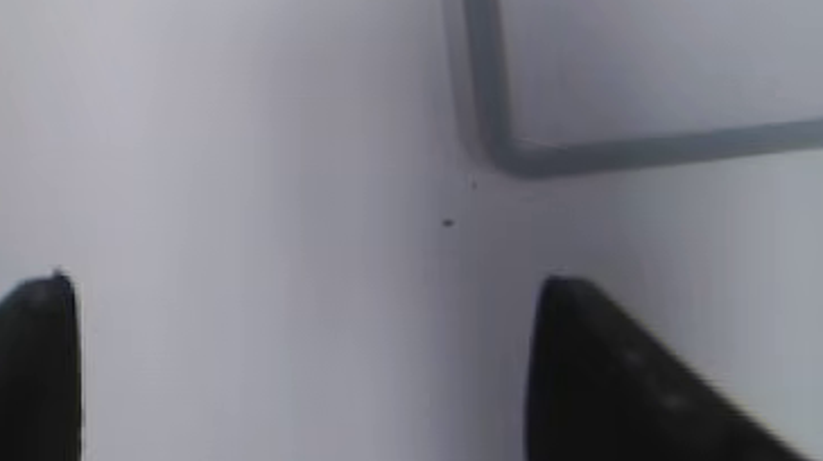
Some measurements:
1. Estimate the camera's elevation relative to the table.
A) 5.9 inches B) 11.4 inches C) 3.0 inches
B) 11.4 inches
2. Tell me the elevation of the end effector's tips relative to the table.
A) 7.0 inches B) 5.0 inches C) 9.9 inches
A) 7.0 inches
